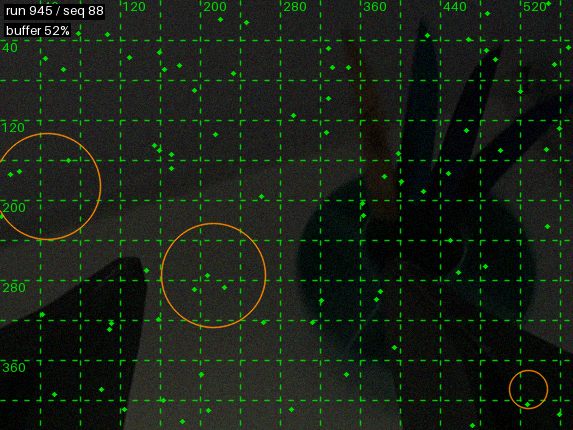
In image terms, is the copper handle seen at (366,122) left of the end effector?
no
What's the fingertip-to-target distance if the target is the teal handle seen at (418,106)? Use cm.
It's 22.8 cm.
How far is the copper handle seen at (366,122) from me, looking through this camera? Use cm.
Somewhere near 34.5 cm.
